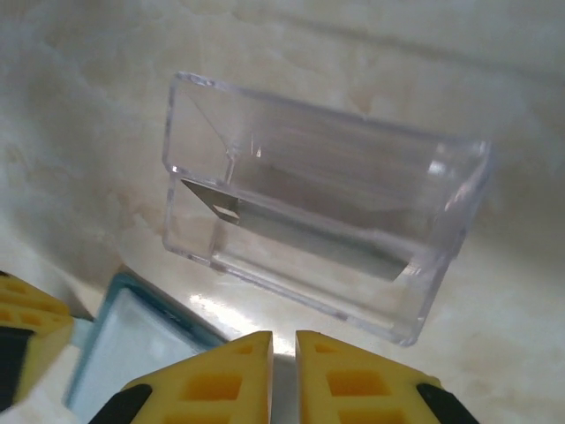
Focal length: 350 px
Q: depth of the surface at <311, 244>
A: 17.0 cm
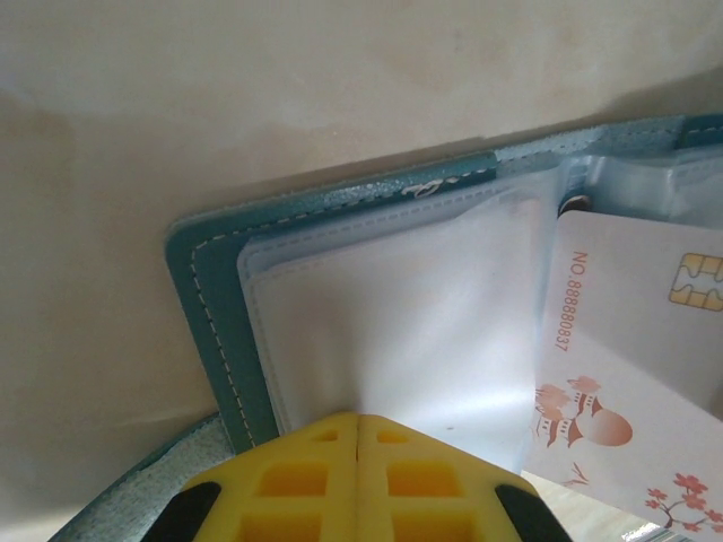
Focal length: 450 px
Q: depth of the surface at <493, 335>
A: 9.5 cm
